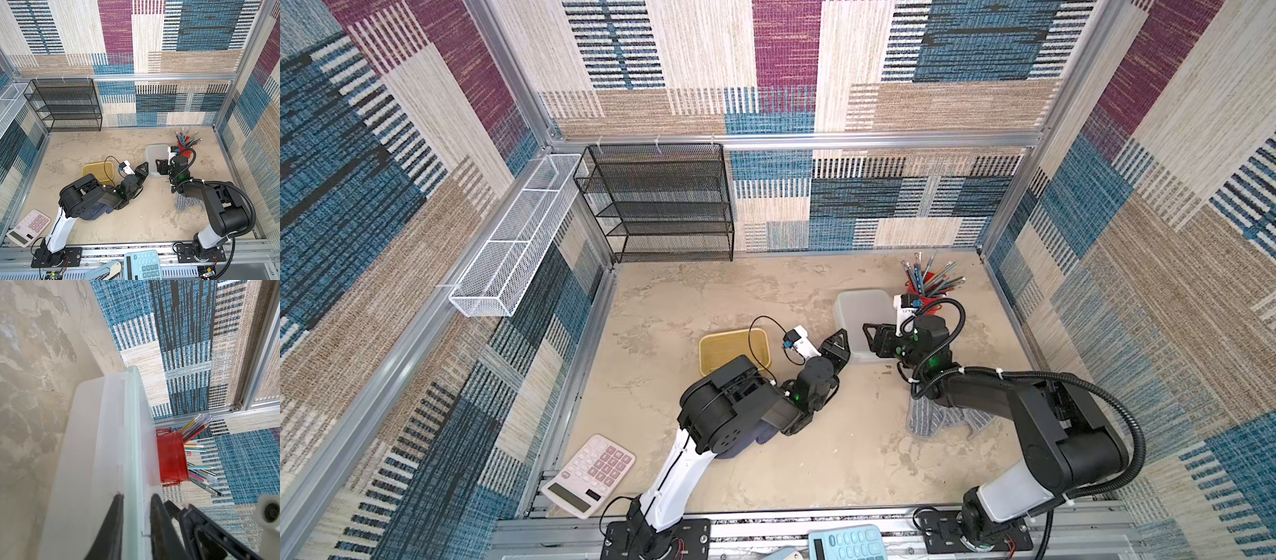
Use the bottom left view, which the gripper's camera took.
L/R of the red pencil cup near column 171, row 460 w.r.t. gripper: right
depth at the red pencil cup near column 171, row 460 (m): 0.30
